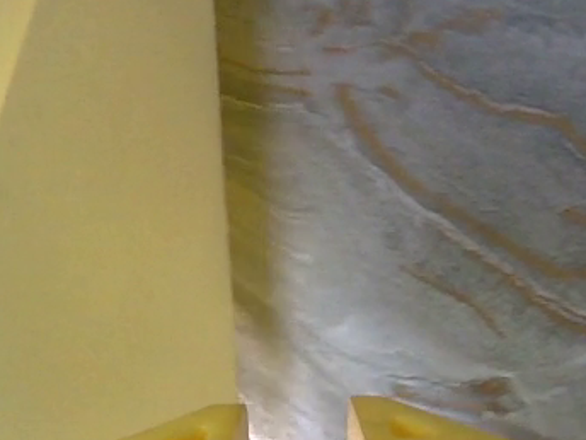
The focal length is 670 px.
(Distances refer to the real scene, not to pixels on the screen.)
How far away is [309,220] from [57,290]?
44 mm

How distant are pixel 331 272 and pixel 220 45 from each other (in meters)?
0.047

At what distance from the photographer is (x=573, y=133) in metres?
0.078

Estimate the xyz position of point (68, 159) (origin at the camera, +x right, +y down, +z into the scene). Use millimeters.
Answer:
(-36, -10, 106)

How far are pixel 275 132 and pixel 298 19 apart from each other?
0.068 feet

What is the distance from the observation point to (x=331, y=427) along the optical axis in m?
0.128

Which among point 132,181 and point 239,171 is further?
point 239,171

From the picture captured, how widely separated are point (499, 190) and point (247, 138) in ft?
0.171

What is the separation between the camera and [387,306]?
108 mm

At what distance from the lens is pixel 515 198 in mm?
86

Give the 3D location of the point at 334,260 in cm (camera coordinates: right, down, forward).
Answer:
(0.7, 0.7, 11.5)

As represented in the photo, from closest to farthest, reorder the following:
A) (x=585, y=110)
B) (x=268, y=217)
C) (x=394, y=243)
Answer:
1. (x=585, y=110)
2. (x=394, y=243)
3. (x=268, y=217)

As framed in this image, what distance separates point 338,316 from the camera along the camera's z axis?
118mm

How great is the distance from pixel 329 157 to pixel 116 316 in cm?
4.5

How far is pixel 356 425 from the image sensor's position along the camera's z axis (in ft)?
0.282

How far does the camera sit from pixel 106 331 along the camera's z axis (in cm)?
11.5

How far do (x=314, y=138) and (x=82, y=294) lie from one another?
47 millimetres

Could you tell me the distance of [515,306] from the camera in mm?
90

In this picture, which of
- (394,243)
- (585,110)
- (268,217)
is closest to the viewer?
(585,110)

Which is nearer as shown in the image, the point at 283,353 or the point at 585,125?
the point at 585,125

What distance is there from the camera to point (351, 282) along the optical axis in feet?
0.371

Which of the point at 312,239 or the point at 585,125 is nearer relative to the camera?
the point at 585,125

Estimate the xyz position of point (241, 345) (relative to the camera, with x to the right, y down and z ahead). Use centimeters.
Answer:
(-1.1, 2.7, 14.4)
